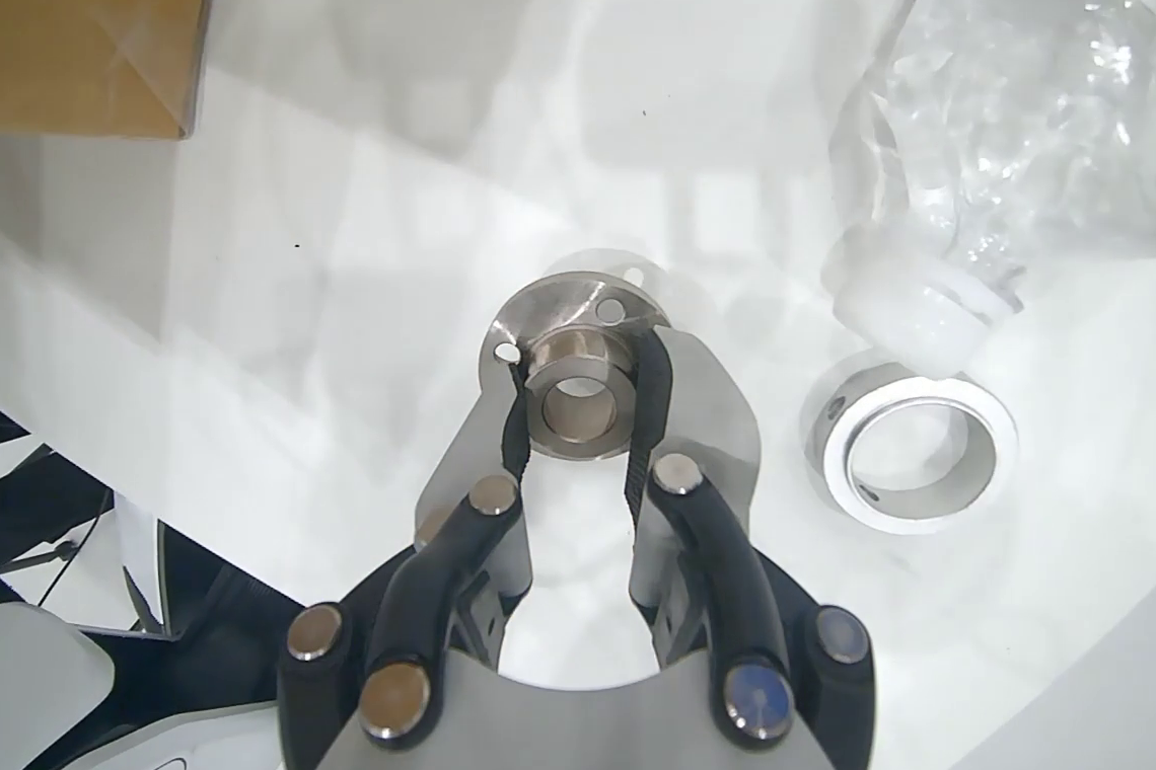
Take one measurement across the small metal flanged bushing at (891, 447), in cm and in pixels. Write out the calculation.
Real span ≈ 5.0 cm
Endpoints: (817, 433), (1012, 471)
Span in the image = √((1012 − 817)² + (471 − 433)²) = 199 px
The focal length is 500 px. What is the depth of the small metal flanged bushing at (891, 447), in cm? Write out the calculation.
Depth = focal length × real span ÷ span in the image = 500 × 5.0 ÷ 199 = 12.6 cm
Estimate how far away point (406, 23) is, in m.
0.141
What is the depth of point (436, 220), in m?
0.157
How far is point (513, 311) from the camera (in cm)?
12.5
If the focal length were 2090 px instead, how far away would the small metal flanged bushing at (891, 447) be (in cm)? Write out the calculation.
Depth = focal length × real span ÷ span in the image = 2090 × 5.0 ÷ 199 = 52.5 cm
